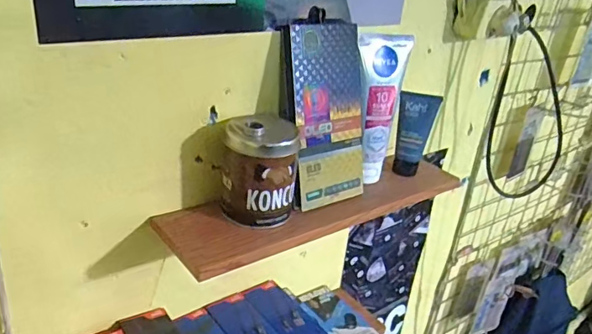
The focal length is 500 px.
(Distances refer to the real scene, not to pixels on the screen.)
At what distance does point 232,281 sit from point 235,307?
0.116ft

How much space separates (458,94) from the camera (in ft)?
2.545

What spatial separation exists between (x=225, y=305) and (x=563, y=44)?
0.801 metres

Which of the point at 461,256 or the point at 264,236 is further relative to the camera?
the point at 461,256

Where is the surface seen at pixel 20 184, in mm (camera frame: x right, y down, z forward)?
(-223, 14, 407)

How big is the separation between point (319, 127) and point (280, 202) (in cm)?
9.6

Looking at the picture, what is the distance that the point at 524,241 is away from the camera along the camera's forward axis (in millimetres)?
1161

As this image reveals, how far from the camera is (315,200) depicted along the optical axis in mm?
547

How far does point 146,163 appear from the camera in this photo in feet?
1.548

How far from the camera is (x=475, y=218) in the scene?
984 millimetres

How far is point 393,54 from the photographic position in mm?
581

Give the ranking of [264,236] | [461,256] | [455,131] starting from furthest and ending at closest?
[461,256]
[455,131]
[264,236]

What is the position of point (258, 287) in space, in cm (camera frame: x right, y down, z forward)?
(-4.7, 15.2, 63.6)

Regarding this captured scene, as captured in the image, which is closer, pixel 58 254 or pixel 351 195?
pixel 58 254

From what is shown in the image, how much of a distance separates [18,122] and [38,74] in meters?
0.041

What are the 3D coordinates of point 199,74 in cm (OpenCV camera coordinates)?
(-9.2, -8.8, 47.9)

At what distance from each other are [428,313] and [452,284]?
81 mm

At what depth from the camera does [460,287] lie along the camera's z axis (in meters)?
1.060

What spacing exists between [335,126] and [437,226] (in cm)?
45.8

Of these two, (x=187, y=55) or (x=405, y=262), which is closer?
(x=187, y=55)

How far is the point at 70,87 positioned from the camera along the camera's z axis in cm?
40.1

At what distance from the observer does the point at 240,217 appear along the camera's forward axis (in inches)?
19.71

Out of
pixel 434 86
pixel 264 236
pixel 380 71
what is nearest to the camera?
pixel 264 236
